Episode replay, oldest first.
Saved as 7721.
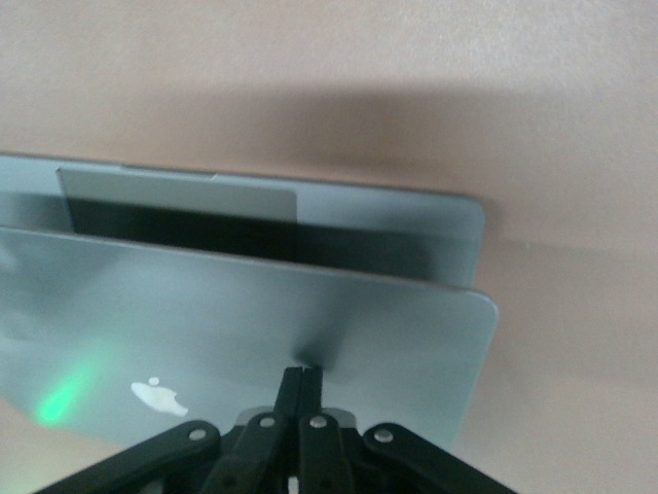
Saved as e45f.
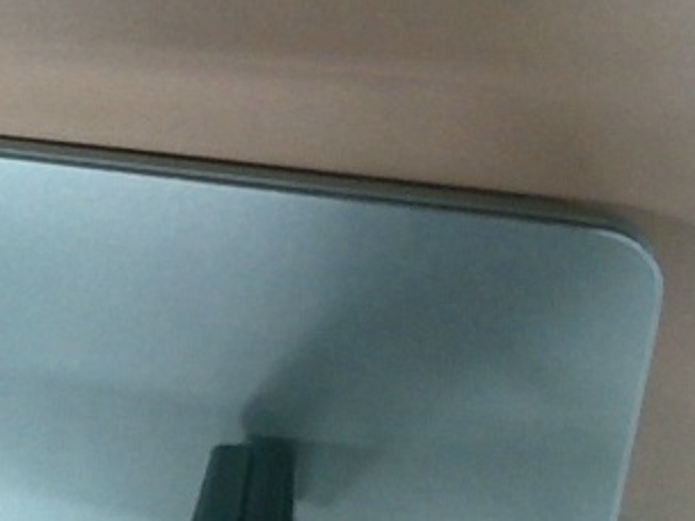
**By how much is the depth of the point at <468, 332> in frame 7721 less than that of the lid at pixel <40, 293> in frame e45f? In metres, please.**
0.025 m

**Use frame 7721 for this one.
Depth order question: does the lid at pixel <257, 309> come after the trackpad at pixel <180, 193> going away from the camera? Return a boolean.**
False

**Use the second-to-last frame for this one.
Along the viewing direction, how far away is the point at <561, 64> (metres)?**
~0.148 m

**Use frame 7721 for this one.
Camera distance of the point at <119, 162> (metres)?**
~0.206 m

